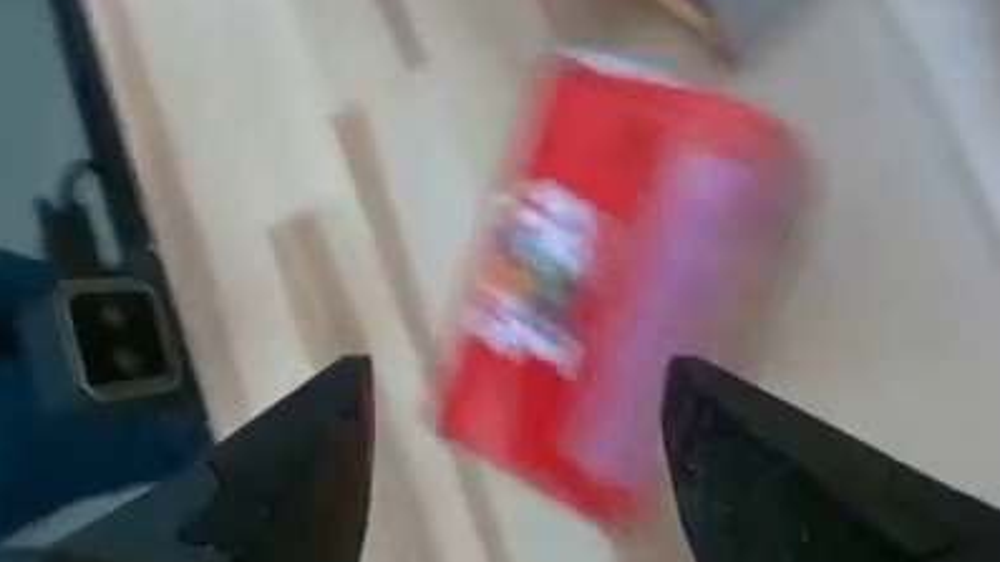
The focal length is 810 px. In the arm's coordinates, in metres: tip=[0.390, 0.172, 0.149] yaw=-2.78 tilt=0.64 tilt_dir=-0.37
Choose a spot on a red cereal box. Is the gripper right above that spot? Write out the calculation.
Red cereal box: pixel (620, 288)
Spot straight below the gripper: (583, 375)
Offset right in the image ≈ 0.006 m
Offset up in the image ≈ 0.014 m
Image right, in the arm's axes = (cos(yaw), sin(yaw)) = (cos(-2.78), sin(-2.78)) = (-0.935, -0.354)
Image up, in the arm's axes = (-sin(yaw), cos(yaw)) = (0.354, -0.935)
Move = offset right × image right + offset up × image up = 0.006 × (-0.935, -0.354) + 0.014 × (0.354, -0.935) = (-0.001, -0.015) m
New position = tip + move = (0.390, 0.172) + (-0.001, -0.015) = (0.389, 0.157) m
Distance to move = √((-0.001)² + (-0.015)²) = 0.015 m
Lined up (within 0.02 m)? 0.015 < 0.02, so yes
